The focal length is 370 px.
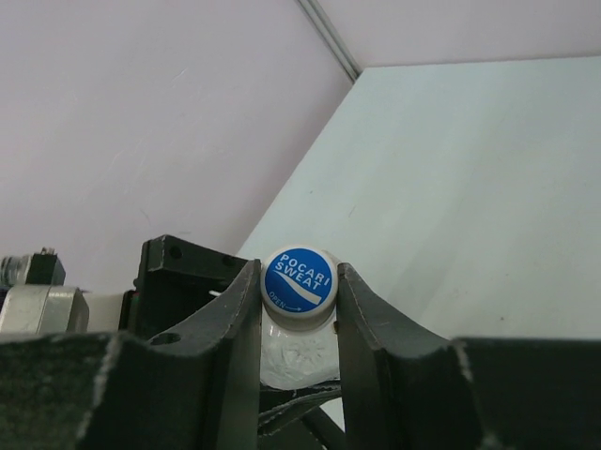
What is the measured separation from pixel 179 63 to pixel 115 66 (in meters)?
0.123

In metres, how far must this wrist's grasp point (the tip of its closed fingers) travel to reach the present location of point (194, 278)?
0.089

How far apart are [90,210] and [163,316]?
2.080 feet

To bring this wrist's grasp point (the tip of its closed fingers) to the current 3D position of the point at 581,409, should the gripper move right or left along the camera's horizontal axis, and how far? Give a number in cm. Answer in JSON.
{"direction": "right", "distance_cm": 2.4}

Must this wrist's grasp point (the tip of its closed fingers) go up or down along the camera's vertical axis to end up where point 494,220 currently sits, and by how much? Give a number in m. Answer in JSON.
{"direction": "up", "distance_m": 0.027}

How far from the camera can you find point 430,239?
0.597 meters

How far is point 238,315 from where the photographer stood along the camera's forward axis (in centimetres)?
8.9

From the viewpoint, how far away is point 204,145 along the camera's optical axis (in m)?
0.826

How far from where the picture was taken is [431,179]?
65.6cm

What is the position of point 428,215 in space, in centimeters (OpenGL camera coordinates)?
(21.0, 2.1, -62.3)

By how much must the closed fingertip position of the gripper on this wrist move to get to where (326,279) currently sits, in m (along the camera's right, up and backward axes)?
(0.009, -0.002, 0.019)

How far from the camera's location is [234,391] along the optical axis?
6.8 cm

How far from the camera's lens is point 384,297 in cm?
59.5

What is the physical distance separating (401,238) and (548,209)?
0.219 metres

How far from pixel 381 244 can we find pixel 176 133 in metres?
0.489

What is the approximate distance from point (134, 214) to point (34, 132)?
0.745 ft

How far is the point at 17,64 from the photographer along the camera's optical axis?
0.598m

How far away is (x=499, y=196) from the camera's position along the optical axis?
0.561m

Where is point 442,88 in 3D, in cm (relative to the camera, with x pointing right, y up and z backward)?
(28.5, 28.7, -75.3)

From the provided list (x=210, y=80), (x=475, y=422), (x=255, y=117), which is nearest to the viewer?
(x=475, y=422)

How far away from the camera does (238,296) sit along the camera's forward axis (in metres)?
0.103

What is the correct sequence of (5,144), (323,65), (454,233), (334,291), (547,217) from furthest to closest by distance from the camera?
(323,65) > (5,144) > (454,233) > (547,217) > (334,291)

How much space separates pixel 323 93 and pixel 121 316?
896 millimetres

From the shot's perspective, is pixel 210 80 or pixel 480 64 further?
pixel 210 80

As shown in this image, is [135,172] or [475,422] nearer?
[475,422]

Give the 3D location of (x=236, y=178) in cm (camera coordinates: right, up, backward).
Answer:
(-16.7, 11.9, -89.5)
